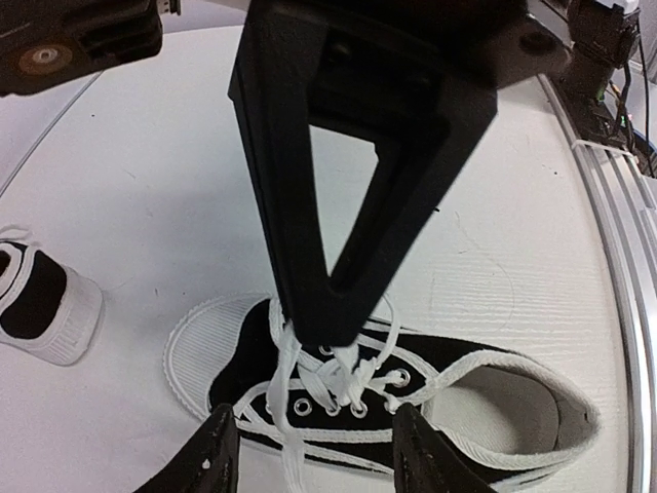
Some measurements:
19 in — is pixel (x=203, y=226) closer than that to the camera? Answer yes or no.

yes

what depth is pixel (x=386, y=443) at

Around 128 mm.

